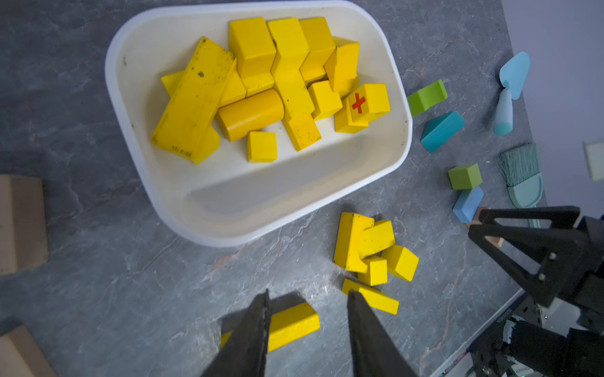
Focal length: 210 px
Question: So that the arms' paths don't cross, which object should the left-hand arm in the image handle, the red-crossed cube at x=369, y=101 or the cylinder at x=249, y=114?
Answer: the cylinder

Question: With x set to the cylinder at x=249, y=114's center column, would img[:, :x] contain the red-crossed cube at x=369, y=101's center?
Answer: no

